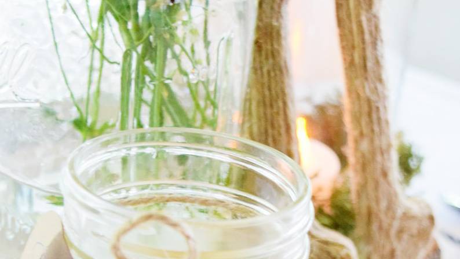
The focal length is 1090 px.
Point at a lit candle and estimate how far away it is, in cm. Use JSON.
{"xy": [317, 163], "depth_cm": 49.1}
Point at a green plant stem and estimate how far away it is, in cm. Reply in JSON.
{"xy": [126, 88], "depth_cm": 38.7}
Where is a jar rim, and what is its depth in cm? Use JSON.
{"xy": [131, 212], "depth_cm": 32.6}
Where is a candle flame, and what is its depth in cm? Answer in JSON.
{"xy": [303, 143], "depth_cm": 48.5}
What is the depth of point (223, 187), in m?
0.38
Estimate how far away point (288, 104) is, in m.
0.43
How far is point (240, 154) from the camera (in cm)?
37.6
